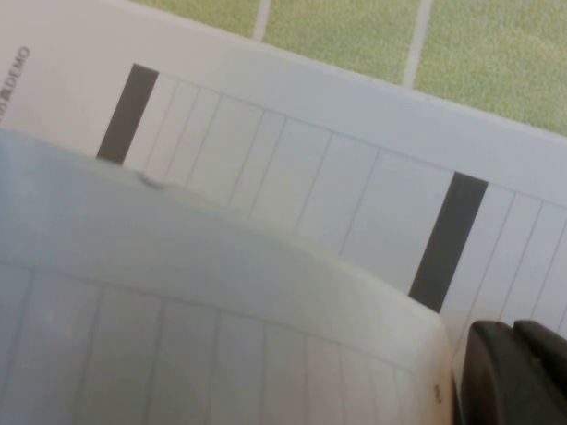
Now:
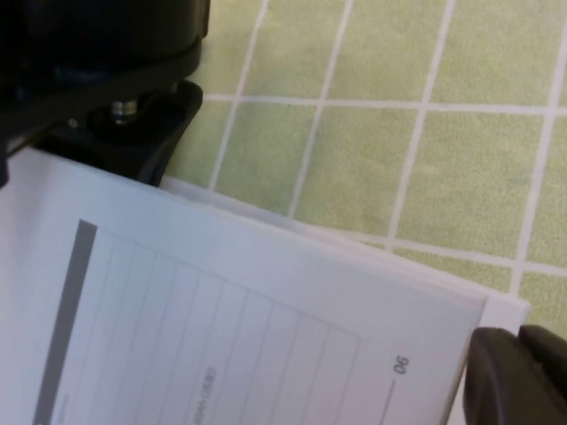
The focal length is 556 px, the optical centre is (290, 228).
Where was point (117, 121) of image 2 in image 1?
moved
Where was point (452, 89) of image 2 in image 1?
out of view
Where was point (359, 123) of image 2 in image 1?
out of view
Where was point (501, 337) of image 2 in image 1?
on the gripper
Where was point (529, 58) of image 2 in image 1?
out of view
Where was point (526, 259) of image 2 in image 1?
out of view
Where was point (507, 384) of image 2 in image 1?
on the gripper
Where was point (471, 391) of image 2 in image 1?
on the gripper
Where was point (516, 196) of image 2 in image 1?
out of view
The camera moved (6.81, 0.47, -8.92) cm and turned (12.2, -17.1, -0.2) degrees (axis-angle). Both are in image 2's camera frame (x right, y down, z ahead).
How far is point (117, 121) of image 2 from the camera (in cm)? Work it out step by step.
In image 1: it moved, so can't triangulate
Depth by eye ≈ 19.8 cm
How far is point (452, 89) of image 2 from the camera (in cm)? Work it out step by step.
In image 1: out of view, so can't triangulate
Depth by eye ≈ 22.4 cm
